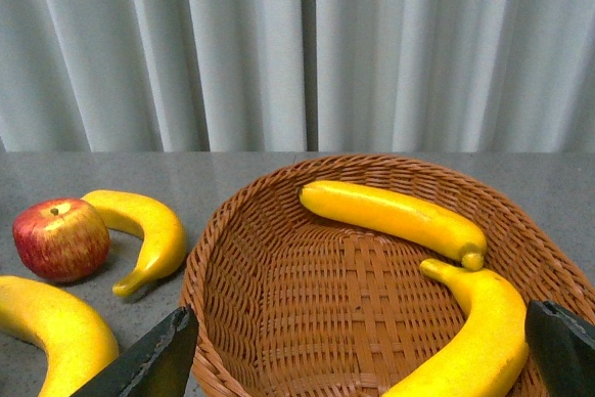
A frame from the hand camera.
If this photo were turned upside down, which would then appear higher in it: the straight banana at (414, 219) or the curved banana at (33, 311)?
Answer:
the curved banana
Without any mirroring error, which side of the gripper does the apple show up on in the camera image, left or right?
Answer:
left
Suppose a camera move to centre the apple is too small. Which side of centre will the apple still be on, left or right?
Answer:
left
Suppose the straight banana at (414, 219) and the curved banana at (33, 311) swapped spots. In the image, which side of the curved banana at (33, 311) would the straight banana at (414, 219) then be on: right or left?
Answer:
left
If an object at the centre and the straight banana at (414, 219) were listed from right to left, would the straight banana at (414, 219) be listed after or before the centre object?
Answer:
before
If the hand sits mid-frame, which side of it, left or right, has more room to spare because of the curved banana at (33, 311)?
Answer:
right
